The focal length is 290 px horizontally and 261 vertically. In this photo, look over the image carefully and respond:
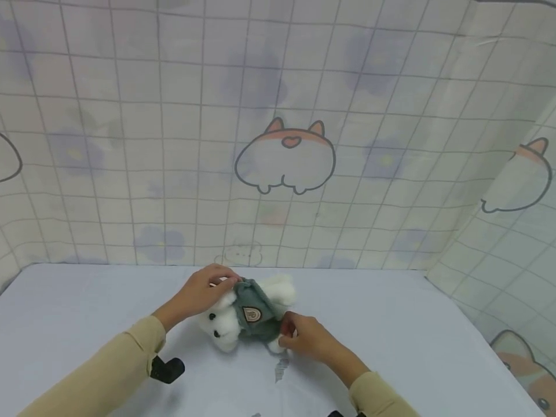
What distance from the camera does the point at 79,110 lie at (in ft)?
1.52

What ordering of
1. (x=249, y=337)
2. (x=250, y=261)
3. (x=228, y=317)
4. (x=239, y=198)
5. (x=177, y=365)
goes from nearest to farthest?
(x=177, y=365), (x=228, y=317), (x=249, y=337), (x=239, y=198), (x=250, y=261)

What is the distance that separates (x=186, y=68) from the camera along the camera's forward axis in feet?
1.53

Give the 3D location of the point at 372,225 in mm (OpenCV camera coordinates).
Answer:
(220, 45, 706)

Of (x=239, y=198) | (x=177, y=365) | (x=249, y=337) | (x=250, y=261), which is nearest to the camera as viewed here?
(x=177, y=365)

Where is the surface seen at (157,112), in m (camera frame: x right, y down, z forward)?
(-0.214, -0.188, 0.492)

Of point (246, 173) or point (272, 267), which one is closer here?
point (246, 173)

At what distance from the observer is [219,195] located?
61.2cm

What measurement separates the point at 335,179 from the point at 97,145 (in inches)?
18.78

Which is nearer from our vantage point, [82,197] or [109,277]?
[82,197]

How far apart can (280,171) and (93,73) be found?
0.38 m

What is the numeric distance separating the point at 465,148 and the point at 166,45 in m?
0.59

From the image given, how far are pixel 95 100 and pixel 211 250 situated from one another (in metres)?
0.42

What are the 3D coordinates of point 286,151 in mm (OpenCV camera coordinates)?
(17, -127, 581)

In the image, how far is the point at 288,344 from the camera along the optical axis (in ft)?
1.66

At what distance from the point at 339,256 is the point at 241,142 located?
1.340 feet

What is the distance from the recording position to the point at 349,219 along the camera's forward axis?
695 mm

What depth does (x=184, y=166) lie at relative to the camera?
1.846ft

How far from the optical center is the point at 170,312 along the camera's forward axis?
41.6 centimetres

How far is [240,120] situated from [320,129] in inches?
6.06

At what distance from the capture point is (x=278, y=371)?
1.687ft

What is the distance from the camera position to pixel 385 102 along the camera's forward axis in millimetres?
550

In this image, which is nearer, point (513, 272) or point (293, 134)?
point (293, 134)
